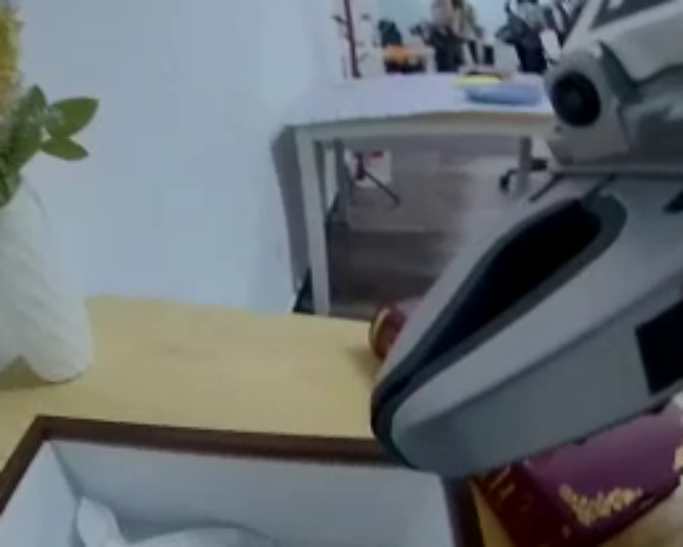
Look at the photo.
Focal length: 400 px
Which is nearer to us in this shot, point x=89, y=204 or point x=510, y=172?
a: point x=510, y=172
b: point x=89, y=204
b: point x=89, y=204
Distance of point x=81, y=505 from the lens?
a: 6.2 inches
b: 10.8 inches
a: 6.2 inches
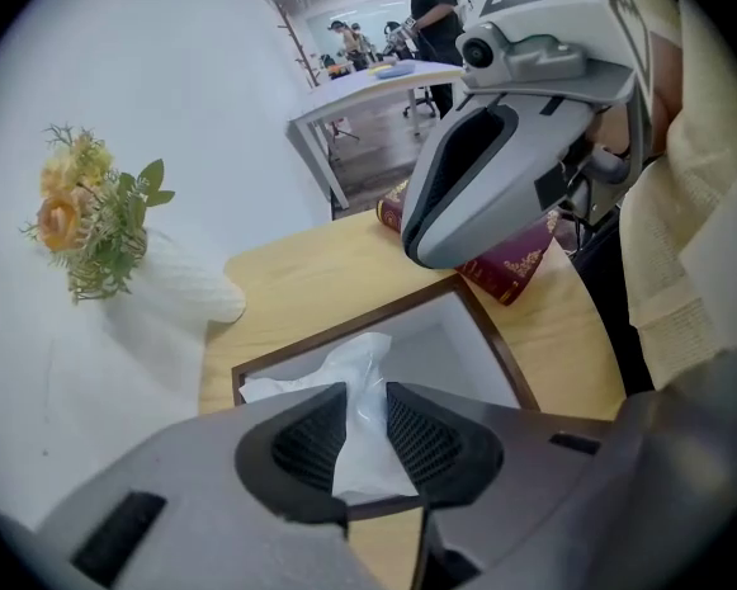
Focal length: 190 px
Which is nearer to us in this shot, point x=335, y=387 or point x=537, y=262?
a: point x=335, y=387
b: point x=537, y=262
a: point x=335, y=387
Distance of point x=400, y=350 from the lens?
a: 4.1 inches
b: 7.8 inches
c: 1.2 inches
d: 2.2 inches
b: 7.8 inches
